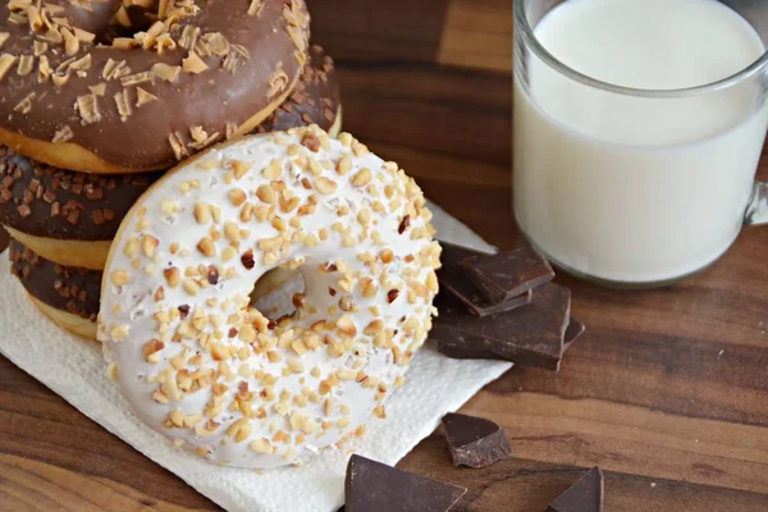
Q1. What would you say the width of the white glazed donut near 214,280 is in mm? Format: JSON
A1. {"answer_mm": 88}

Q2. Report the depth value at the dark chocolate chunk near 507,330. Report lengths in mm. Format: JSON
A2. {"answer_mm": 459}

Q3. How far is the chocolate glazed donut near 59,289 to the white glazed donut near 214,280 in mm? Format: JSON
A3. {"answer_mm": 61}

